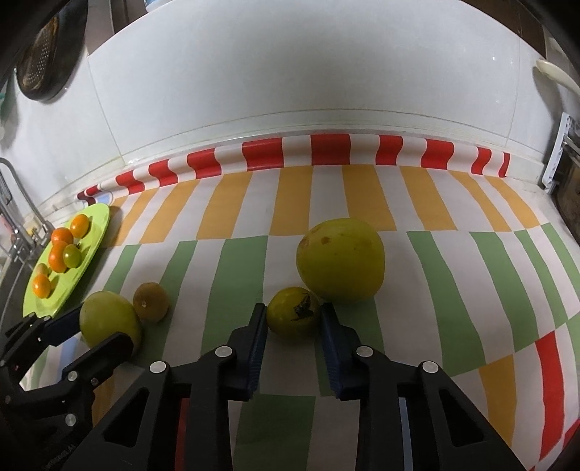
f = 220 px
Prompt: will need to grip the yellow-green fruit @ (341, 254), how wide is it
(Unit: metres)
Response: 0.045

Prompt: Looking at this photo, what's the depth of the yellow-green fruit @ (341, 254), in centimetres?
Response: 10.1

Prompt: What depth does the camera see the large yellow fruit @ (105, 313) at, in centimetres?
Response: 9.7

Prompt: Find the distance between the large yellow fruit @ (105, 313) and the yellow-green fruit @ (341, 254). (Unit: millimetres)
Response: 142

